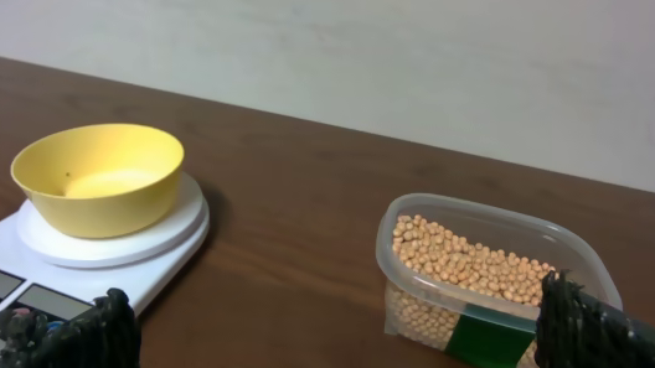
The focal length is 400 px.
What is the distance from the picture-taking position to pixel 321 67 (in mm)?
586

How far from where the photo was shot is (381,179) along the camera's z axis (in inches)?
19.66

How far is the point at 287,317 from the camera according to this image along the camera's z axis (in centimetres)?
30.5

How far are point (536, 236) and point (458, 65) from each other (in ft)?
0.95

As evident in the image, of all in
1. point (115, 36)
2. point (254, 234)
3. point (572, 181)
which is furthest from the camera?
point (115, 36)

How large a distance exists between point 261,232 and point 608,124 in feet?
1.53

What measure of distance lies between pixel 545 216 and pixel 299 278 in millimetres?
302

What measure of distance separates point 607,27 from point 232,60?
49.6 cm

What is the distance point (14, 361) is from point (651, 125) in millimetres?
648

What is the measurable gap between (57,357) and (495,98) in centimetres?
56.4

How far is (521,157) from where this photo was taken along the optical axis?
572 mm

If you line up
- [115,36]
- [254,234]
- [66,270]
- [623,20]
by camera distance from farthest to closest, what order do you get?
[115,36]
[623,20]
[254,234]
[66,270]

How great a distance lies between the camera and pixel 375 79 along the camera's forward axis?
0.57 metres

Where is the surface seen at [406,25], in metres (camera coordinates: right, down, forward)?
(0.103, -0.209, 0.527)

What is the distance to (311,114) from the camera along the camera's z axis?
2.056ft

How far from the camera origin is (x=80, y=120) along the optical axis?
0.56 metres

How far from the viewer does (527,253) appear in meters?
0.32

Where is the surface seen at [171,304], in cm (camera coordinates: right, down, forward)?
(-11.8, 9.1, 30.4)

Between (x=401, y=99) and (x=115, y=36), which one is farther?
(x=115, y=36)

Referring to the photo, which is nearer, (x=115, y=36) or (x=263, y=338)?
(x=263, y=338)

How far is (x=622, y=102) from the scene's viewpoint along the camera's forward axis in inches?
19.76

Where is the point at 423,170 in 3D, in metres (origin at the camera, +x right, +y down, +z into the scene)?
(0.126, -0.018, 0.529)
